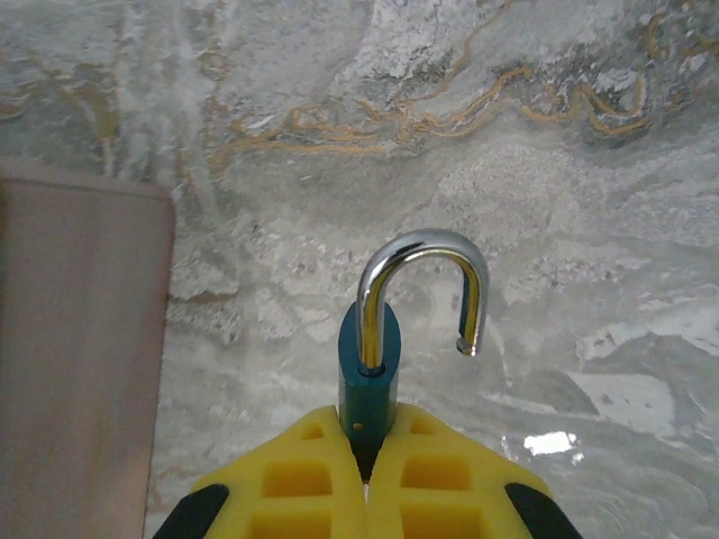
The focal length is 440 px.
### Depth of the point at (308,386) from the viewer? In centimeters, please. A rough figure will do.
It's 16 cm away.

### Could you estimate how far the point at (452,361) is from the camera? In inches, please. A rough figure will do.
Somewhere near 6 in.

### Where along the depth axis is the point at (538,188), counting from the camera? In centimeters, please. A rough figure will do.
Looks like 14 cm.

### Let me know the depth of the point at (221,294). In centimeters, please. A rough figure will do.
Depth: 17 cm.

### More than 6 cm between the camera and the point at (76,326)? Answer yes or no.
yes

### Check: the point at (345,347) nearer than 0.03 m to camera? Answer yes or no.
no

